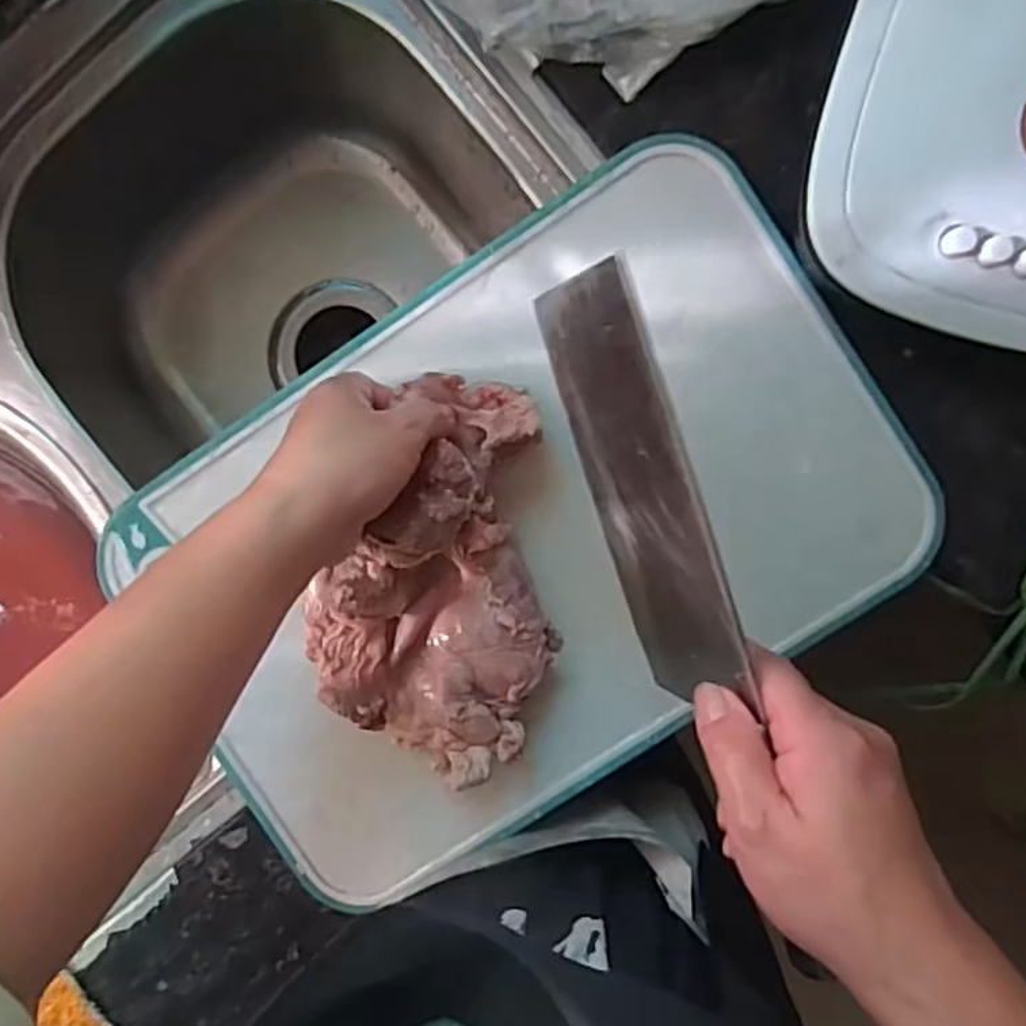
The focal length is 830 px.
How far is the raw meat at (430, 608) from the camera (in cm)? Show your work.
Edges: (456, 376), (456, 790)
Actual size: about 21.1 cm
Size in the image = 790 - 376 = 414 px
Distance = focal length * actual size / size in the image = 830 * 21.1 / 414 = 42.3 cm
